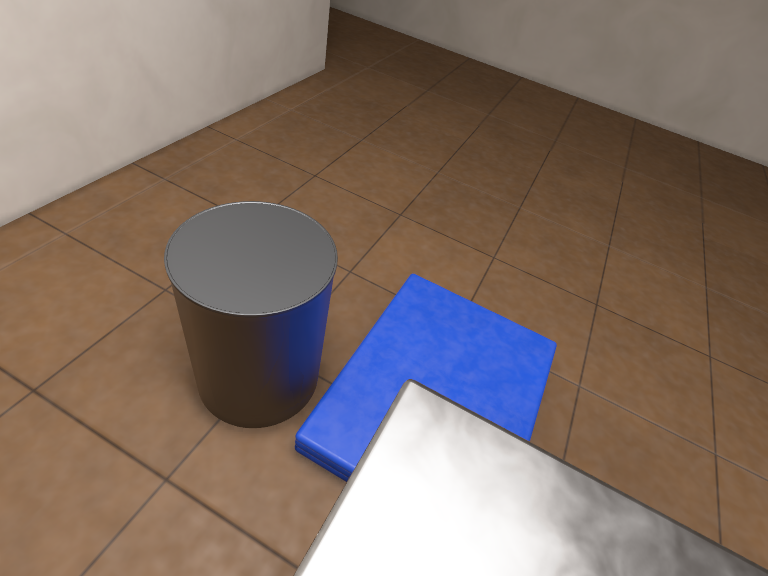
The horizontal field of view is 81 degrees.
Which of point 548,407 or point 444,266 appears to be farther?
point 444,266

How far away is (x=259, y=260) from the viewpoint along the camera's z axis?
1.083 meters

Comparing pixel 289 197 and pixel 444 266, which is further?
pixel 289 197

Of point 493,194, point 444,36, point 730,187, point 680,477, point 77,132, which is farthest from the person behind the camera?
point 444,36

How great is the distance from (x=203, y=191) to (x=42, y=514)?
1.397 meters

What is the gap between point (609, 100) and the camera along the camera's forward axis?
3723 mm

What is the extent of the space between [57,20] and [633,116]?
12.714ft

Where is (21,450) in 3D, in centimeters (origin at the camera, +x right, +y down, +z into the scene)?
(-97.1, 43.5, 120.8)

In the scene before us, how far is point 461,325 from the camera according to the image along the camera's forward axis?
165.6 cm

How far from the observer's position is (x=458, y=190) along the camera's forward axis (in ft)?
8.132

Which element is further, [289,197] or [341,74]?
[341,74]

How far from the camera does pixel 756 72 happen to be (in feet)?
10.530

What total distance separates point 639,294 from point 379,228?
1.270 m

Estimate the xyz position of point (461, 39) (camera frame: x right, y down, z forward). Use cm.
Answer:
(68.0, -218.2, 395.7)

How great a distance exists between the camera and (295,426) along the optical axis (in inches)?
54.69

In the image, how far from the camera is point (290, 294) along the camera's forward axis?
3.370 ft

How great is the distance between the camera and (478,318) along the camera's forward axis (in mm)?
1695

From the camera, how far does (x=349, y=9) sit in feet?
13.918

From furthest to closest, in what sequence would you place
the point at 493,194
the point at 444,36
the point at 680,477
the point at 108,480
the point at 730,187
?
the point at 444,36 → the point at 730,187 → the point at 493,194 → the point at 680,477 → the point at 108,480

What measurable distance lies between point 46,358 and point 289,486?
0.861 metres

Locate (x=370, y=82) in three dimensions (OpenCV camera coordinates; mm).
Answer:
(-98, -1488, 3263)

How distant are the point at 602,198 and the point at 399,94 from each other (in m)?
1.551

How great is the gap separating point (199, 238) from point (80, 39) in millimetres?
1207
